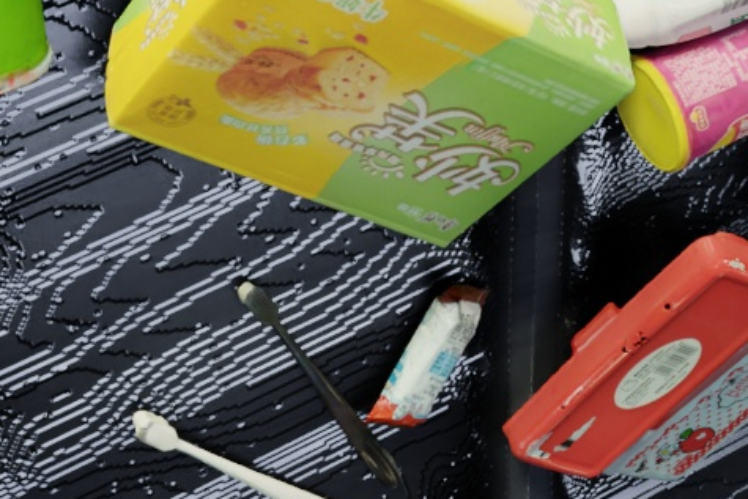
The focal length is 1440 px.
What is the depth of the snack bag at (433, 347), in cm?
84.3
